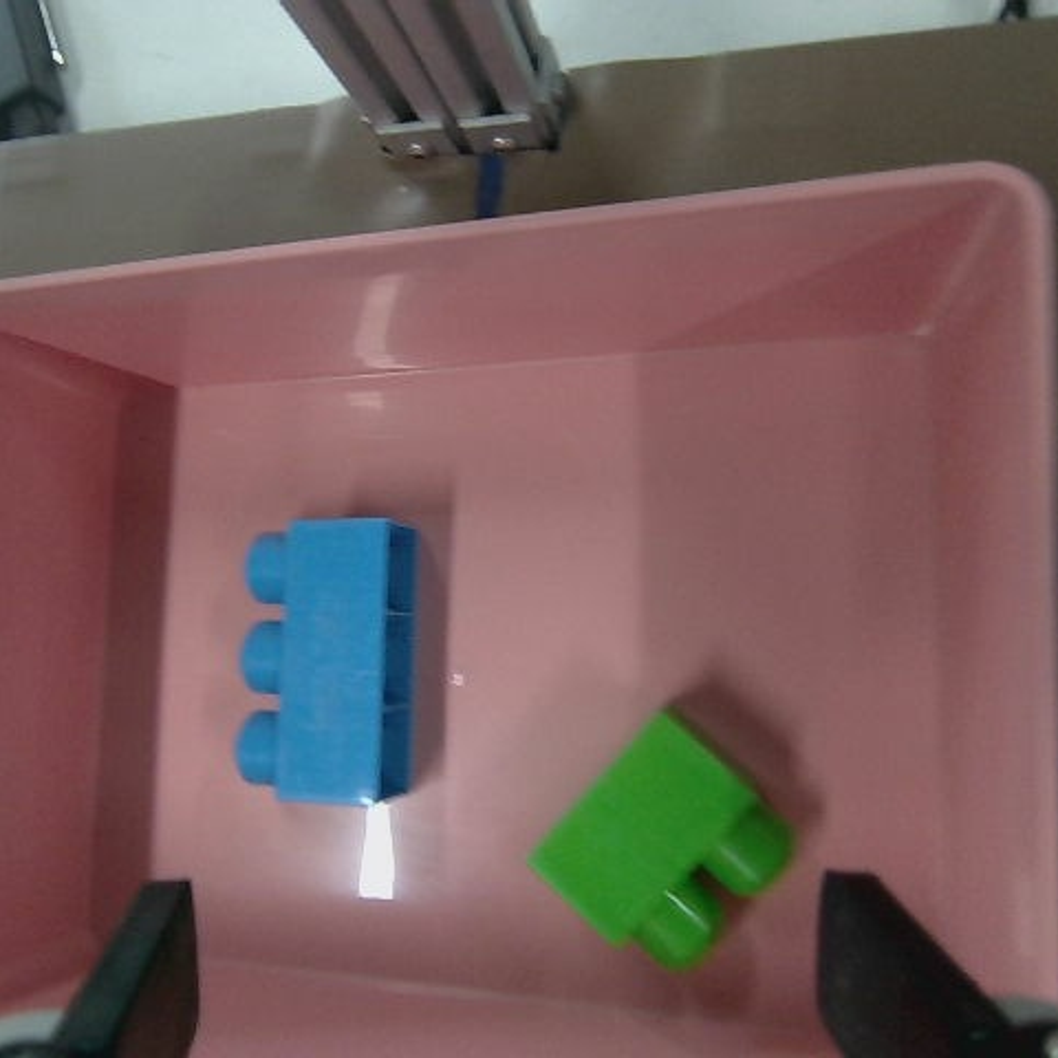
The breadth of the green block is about six centimetres.
